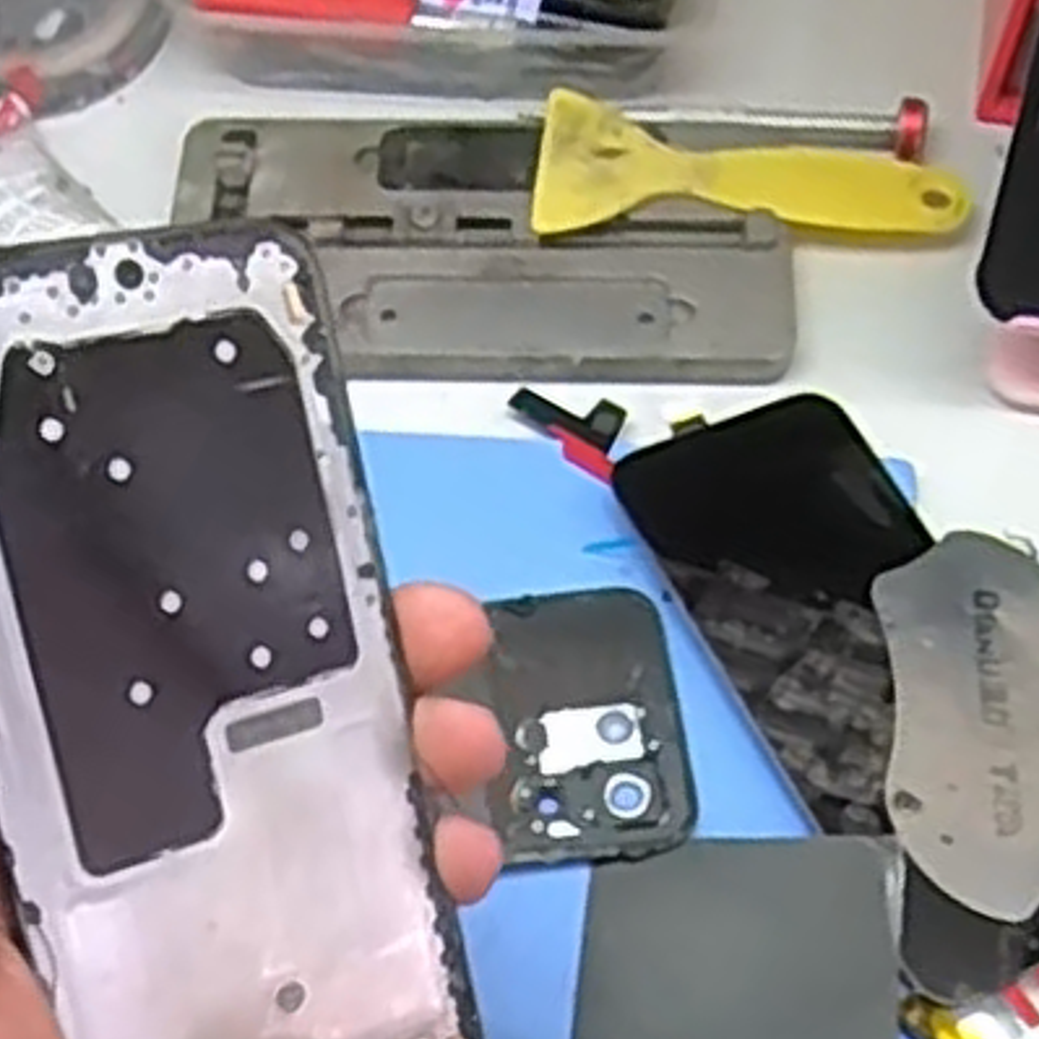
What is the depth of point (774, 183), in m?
0.45
